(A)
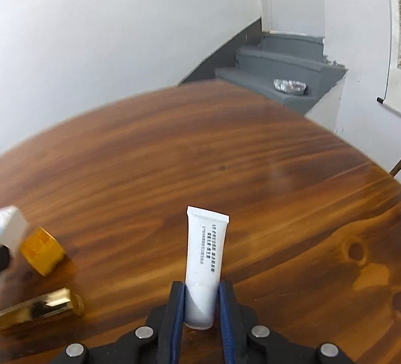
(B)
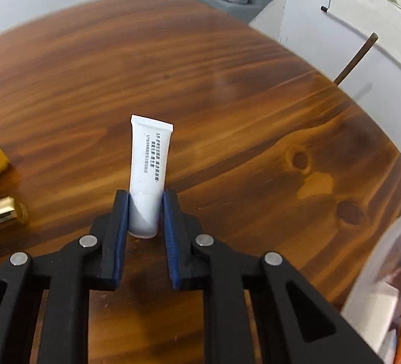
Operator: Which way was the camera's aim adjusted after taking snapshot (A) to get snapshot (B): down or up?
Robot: down
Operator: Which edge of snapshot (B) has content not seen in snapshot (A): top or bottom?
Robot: bottom
